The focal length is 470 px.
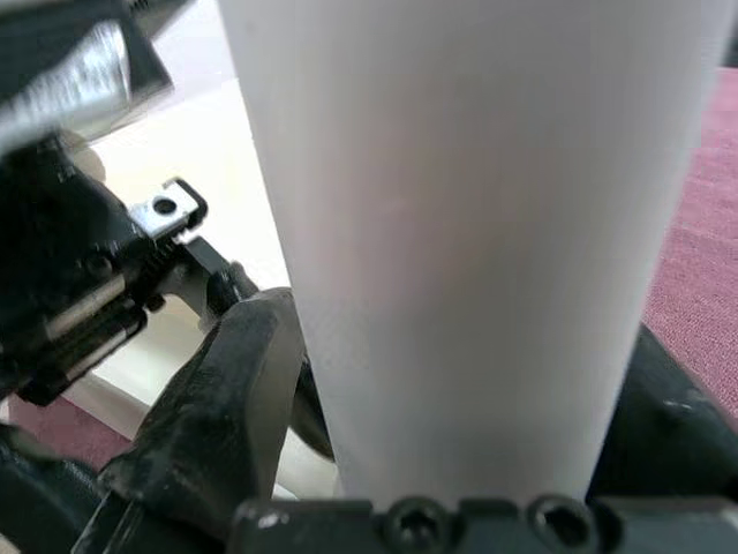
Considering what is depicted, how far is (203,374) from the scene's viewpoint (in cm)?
6.4

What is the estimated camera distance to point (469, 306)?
5.9cm

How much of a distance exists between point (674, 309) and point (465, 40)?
0.629 feet

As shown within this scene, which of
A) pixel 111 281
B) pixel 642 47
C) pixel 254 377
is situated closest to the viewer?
pixel 642 47

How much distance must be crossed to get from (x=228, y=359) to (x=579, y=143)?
5.2 cm

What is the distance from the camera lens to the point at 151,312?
13.6 centimetres

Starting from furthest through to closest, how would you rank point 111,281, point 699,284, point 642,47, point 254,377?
1. point 699,284
2. point 111,281
3. point 254,377
4. point 642,47

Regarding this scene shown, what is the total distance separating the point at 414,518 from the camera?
0.050 meters

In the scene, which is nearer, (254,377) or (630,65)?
(630,65)

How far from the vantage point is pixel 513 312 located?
5.9 cm

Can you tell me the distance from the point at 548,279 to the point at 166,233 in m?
0.107

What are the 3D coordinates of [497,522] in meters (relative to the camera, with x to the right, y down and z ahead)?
(0.014, 0.027, 0.049)

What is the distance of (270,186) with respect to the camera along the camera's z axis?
6.1 cm

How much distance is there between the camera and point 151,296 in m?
0.133

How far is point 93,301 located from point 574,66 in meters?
0.109

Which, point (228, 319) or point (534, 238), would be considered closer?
point (534, 238)

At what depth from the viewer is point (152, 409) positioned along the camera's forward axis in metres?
0.063

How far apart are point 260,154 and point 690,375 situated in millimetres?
65

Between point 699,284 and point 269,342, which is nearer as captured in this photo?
point 269,342

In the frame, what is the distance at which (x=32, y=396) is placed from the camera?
4.23 inches

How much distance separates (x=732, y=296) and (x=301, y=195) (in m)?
0.208

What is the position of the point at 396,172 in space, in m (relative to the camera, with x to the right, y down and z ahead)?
(0.003, -0.011, 0.051)

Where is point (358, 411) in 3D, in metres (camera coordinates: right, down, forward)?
(-0.002, 0.020, 0.064)
